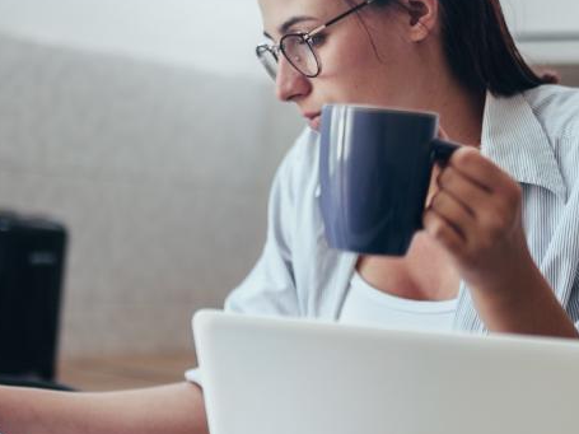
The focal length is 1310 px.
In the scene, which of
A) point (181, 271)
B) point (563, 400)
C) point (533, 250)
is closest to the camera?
point (563, 400)

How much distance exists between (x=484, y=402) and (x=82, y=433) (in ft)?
1.84

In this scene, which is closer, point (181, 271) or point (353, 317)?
point (353, 317)

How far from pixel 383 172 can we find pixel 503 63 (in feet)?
1.92

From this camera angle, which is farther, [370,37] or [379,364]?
[370,37]

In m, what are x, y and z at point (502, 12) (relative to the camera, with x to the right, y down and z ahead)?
(0.23, -0.22, 1.43)

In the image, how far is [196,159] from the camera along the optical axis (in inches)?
109

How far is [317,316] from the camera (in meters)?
1.48

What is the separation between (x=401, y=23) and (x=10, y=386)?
542 millimetres

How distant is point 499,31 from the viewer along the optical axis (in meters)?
1.40

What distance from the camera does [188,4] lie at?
2735 mm

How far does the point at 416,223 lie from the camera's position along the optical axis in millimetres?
864

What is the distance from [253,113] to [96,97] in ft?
1.60

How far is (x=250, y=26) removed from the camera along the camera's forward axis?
2.91 m

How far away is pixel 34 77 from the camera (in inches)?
94.9

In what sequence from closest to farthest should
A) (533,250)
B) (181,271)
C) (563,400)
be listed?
(563,400) → (533,250) → (181,271)

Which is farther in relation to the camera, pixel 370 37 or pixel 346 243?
pixel 370 37

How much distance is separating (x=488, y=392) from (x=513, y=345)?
4 centimetres

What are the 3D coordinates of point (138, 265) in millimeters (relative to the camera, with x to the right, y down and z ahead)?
(-303, 97, 2654)

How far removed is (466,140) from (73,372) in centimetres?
113

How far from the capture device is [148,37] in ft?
8.69

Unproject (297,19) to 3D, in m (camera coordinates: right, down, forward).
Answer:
(0.01, -0.20, 1.35)

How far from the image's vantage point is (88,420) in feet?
4.14
